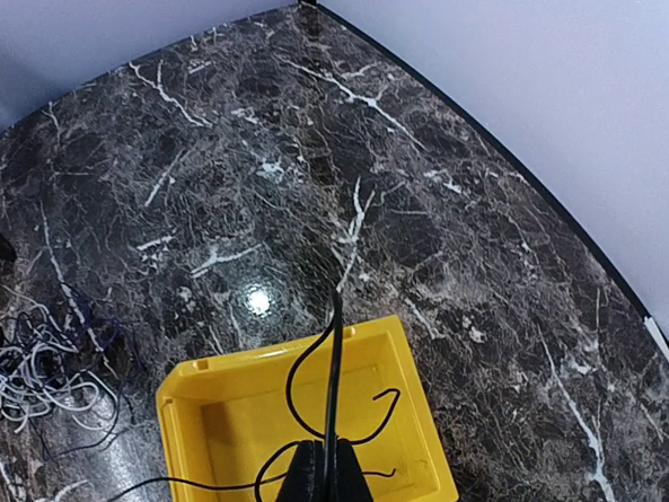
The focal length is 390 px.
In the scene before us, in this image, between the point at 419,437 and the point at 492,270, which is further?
the point at 492,270

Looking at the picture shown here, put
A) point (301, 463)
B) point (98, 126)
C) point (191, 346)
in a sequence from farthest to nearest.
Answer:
point (98, 126)
point (191, 346)
point (301, 463)

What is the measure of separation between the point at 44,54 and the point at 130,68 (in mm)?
174

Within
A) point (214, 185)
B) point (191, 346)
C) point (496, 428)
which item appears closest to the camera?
point (496, 428)

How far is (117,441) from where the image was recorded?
0.256 metres

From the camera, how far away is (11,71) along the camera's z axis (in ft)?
1.512

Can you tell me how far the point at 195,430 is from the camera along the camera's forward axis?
25.0 cm

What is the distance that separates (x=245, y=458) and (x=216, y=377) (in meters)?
0.081

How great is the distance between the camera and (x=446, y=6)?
1.339 ft

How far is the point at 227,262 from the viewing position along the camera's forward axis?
34.4 centimetres

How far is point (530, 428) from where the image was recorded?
26.1 centimetres

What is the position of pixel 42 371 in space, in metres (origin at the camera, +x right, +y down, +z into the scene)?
(-0.275, 0.113, 0.279)

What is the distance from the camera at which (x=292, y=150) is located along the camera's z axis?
416 mm

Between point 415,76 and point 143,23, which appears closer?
point 415,76

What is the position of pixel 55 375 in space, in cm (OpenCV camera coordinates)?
(-25.8, 11.4, 28.1)

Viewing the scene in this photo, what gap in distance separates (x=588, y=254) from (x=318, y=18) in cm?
56.2

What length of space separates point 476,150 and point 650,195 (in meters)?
0.202

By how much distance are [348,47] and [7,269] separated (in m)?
0.558

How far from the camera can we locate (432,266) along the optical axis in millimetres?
339

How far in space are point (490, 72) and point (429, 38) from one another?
115 mm

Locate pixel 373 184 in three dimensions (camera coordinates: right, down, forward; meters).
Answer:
(0.040, -0.068, 0.389)

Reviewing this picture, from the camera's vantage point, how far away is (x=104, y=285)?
13.03 inches

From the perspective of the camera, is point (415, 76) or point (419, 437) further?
point (415, 76)
